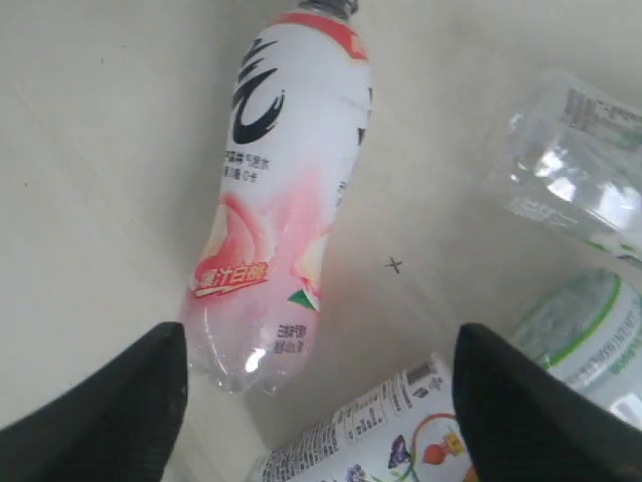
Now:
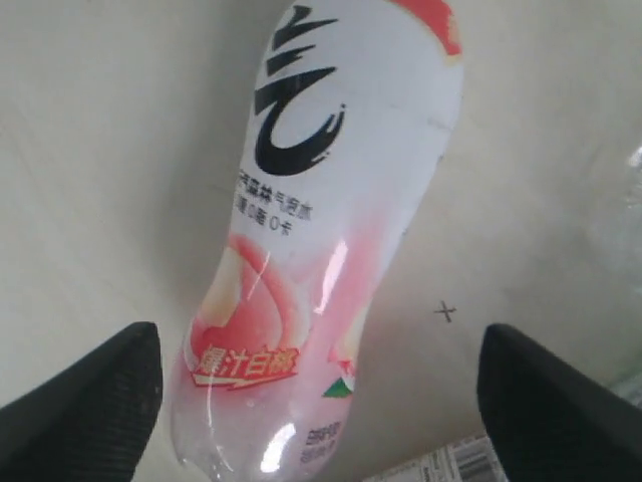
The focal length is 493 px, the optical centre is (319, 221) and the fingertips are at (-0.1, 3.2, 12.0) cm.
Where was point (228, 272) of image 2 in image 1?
[218, 221]
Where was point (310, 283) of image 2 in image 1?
[272, 215]
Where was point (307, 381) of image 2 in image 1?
[275, 286]
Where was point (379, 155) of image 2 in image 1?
[311, 122]
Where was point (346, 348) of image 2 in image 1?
[304, 268]
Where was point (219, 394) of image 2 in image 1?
[212, 299]
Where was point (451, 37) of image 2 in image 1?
[355, 48]
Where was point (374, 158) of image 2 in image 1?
[308, 124]
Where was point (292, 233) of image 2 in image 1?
[257, 180]
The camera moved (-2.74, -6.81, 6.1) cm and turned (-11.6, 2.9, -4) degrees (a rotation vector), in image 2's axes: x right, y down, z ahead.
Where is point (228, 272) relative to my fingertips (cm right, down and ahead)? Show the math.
Same point in image 1: (218, 221)
Lens distortion: small
Without the rotation = (218, 221) rotated by (11.6, -2.9, 4) degrees = (193, 111)
Parallax in y = 111 - 272 = -161 px
Pixels from centre = 111 - 221 = -110 px
Depth = (focal length × move down - pixels from centre × move ahead) / parallax = (493 × (-6.81) - (-110) × 6.1) / (-161) = (-3357.33 - (-671)) / (-161) = -2686.33 / (-161) = 16.7 cm
Right of the camera = (x - centre x) × depth / focal length = (228 - 319) × 16.7 / 493 = -3.1 cm
Down from the camera = (y - centre y) × depth / focal length = (272 - 221) × 16.7 / 493 = 1.7 cm
From the fingertips = (right, down, depth) - fingertips = (-3.1, 1.7, 16.7) - (-0.1, 3.2, 12.0) = (-3.0, -1.5, 4.7) cm
Between the fingers? no
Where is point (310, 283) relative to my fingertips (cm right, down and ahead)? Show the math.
Same point in image 1: (272, 215)
Lens distortion: small
Without the rotation = (272, 215) rotated by (11.6, -2.9, 4) degrees = (249, 109)
Parallax in y = 109 - 283 = -174 px
Pixels from centre = 109 - 221 = -112 px
Depth = (focal length × move down - pixels from centre × move ahead) / parallax = (493 × (-6.81) - (-112) × 6.1) / (-174) = (-3357.33 - (-683.2)) / (-174) = -2674.13 / (-174) = 15.4 cm
Right of the camera = (x - centre x) × depth / focal length = (310 - 319) × 15.4 / 493 = -0.3 cm
Down from the camera = (y - centre y) × depth / focal length = (283 - 221) × 15.4 / 493 = 1.9 cm
From the fingertips = (right, down, depth) - fingertips = (-0.3, 1.9, 15.4) - (-0.1, 3.2, 12.0) = (-0.2, -1.3, 3.4) cm
Between the fingers? no
